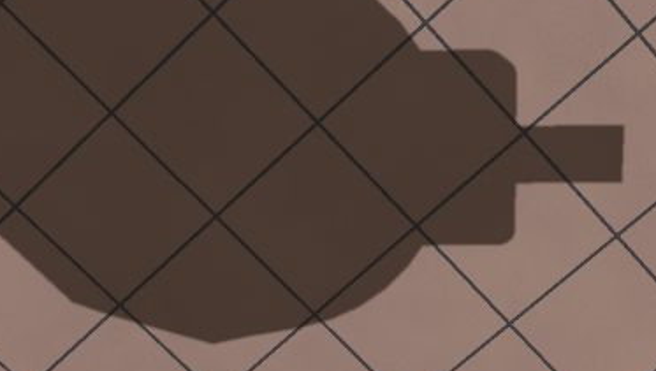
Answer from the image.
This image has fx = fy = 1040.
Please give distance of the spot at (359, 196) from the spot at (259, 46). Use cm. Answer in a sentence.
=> The straight-line distance between the spot at (359, 196) and the spot at (259, 46) is 4.1 centimetres.
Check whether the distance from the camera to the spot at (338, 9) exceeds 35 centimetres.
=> Nope
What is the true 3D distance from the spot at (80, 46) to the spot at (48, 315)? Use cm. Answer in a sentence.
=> The 3D distance between the spot at (80, 46) and the spot at (48, 315) comes to 6.6 centimetres.
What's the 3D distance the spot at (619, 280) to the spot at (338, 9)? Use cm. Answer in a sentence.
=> A straight line from the spot at (619, 280) to the spot at (338, 9) would be 9.1 centimetres long.
